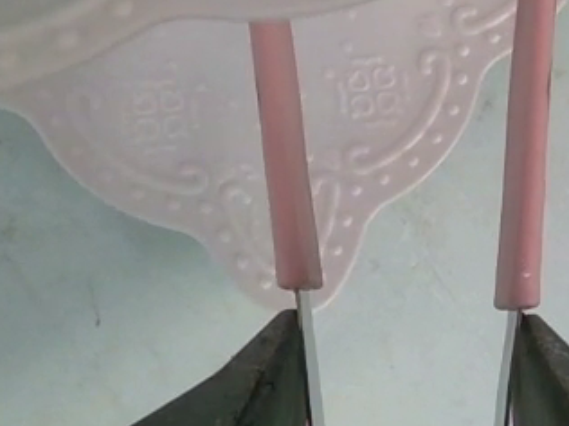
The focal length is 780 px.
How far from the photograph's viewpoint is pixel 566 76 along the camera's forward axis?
0.242m

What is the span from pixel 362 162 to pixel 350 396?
7.8cm

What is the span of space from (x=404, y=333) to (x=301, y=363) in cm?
12.1

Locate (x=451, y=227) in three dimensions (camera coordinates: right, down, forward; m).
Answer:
(0.054, 0.005, 0.246)

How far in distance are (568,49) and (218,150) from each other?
0.379 feet

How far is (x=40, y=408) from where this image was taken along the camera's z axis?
0.252m

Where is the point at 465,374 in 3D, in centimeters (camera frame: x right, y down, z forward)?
(6.0, 5.4, 25.1)

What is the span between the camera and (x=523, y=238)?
0.127 meters

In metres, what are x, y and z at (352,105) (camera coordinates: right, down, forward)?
(0.021, -0.032, 0.233)

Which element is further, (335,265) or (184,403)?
(335,265)

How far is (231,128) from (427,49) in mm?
63

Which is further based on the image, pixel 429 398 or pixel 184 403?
pixel 429 398

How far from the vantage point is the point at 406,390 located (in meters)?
0.251

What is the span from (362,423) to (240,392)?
0.522ft

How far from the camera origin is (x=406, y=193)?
24.5 cm

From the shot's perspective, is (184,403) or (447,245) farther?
(447,245)

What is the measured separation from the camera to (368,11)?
23.3 centimetres

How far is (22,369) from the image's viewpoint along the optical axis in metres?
0.251

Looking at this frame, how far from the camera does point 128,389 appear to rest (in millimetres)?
251

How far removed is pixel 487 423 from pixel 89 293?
13.4 cm

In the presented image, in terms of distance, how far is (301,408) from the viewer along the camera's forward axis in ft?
0.446
